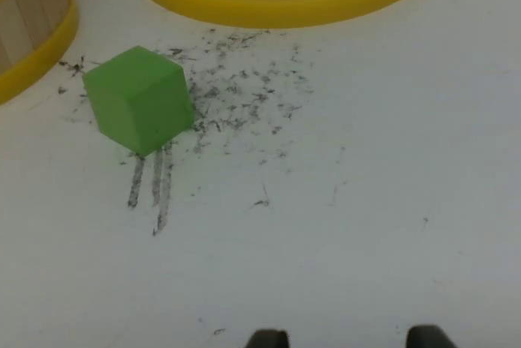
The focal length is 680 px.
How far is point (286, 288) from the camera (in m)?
0.270
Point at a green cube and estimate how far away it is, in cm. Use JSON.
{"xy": [135, 87], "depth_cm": 31.7}
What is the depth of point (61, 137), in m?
0.348
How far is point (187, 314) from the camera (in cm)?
26.3
